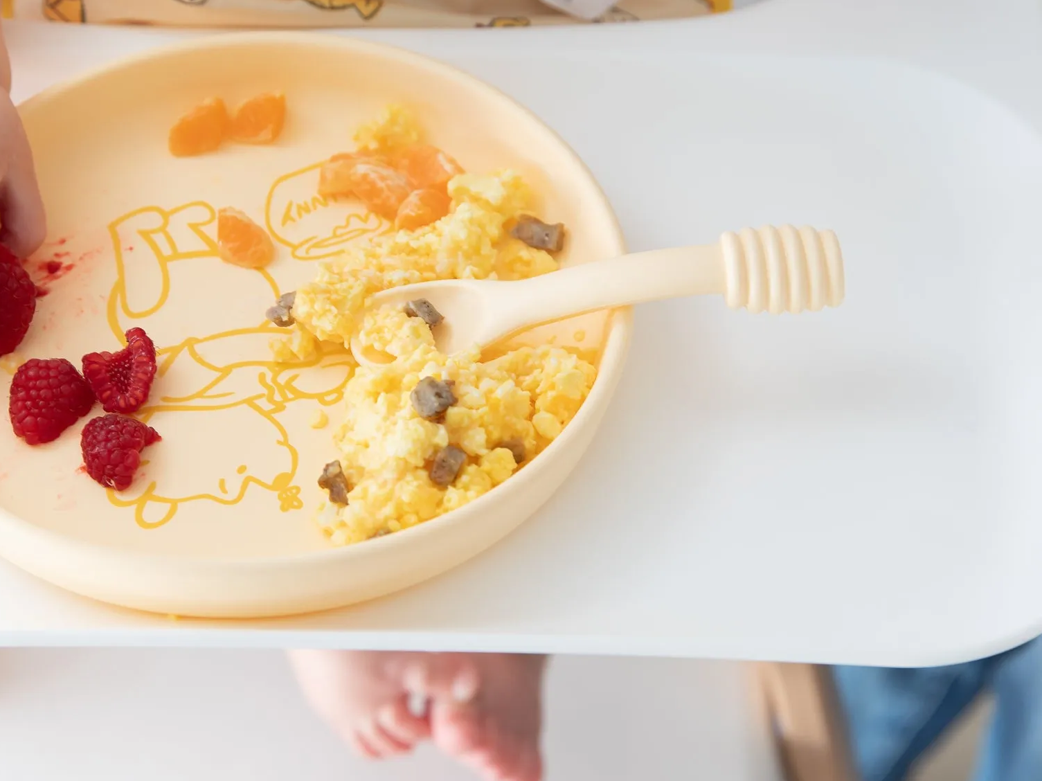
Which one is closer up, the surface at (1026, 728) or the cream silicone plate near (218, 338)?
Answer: cream silicone plate near (218, 338)
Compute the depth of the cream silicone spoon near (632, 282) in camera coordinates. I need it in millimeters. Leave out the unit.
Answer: 553
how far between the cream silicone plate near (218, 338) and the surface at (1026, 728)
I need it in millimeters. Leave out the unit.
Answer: 274
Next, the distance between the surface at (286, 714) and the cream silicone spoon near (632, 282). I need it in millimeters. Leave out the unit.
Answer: 229
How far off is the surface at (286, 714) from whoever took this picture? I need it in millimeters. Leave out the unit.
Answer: 721
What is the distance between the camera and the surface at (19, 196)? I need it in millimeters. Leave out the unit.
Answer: 599
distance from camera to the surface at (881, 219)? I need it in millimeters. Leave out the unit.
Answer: 605
